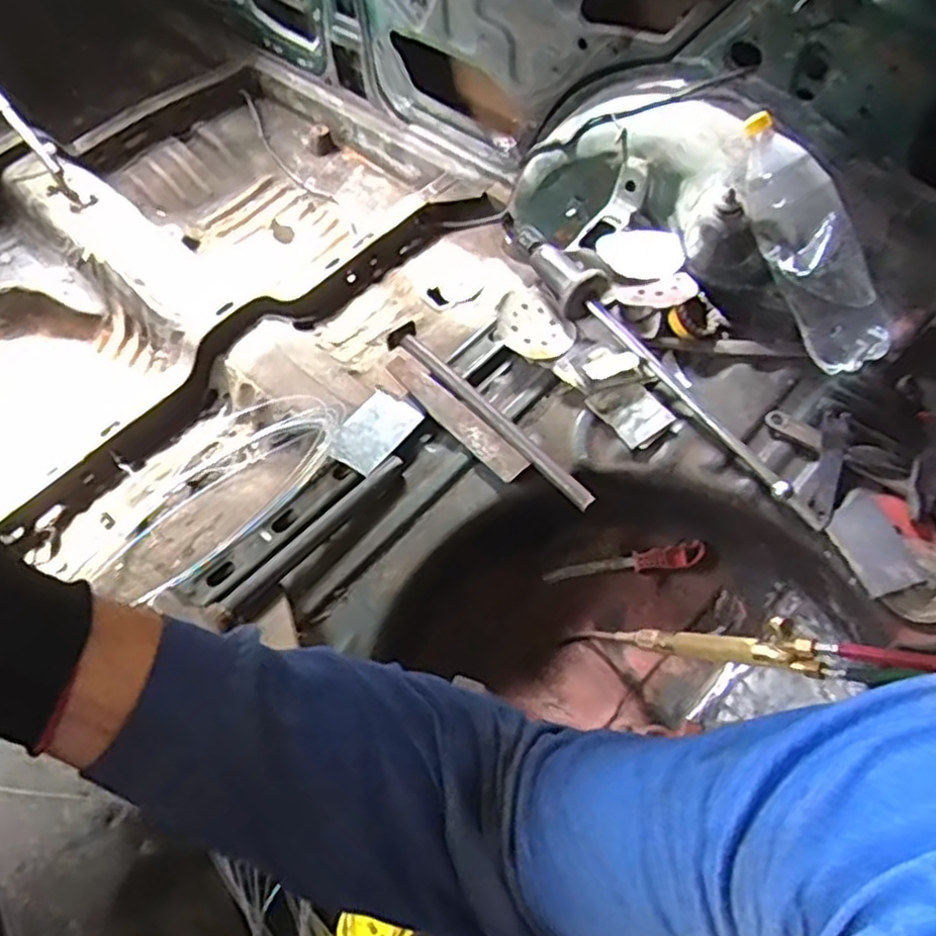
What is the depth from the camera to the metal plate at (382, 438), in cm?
99.7
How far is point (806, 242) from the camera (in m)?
0.901
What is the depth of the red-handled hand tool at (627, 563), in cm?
101.2
